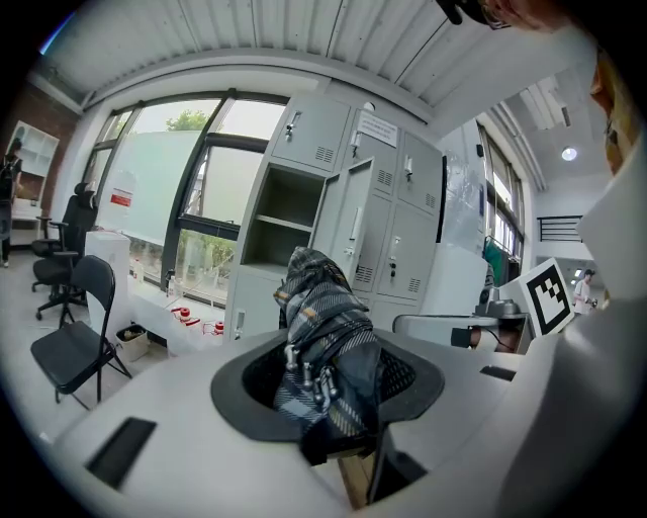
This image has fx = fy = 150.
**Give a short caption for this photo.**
Gripper view of a room with grey lockers

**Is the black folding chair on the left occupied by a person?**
No, the folding chair is empty.

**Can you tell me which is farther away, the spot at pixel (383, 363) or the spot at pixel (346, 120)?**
The spot at pixel (346, 120)

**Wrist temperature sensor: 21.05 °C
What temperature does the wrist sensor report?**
21.05 °C

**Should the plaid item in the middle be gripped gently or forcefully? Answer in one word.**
Gently

